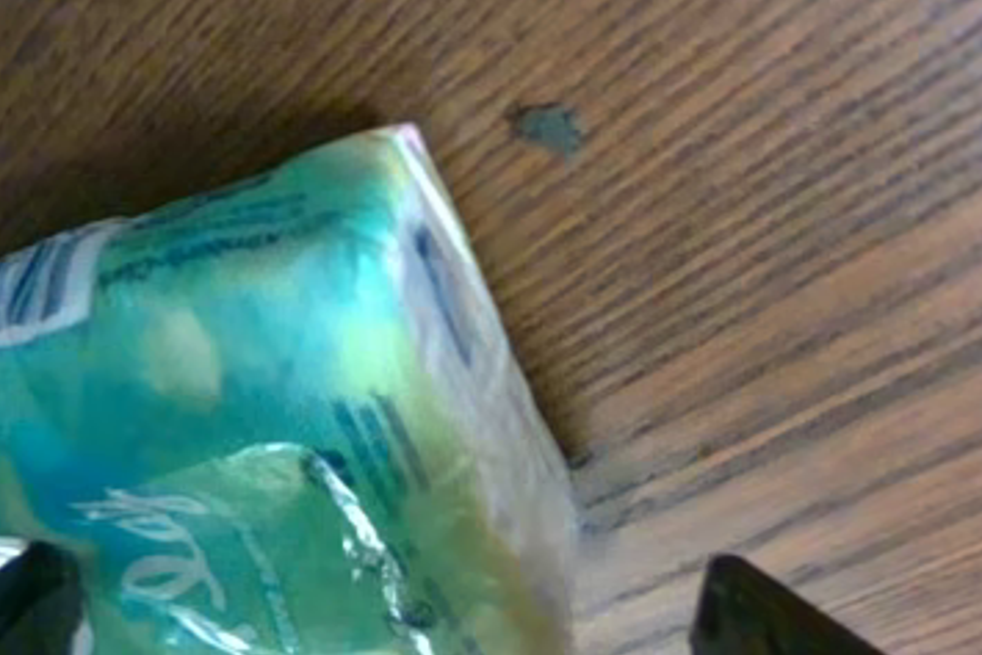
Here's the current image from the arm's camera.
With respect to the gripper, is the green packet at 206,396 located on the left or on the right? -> Left
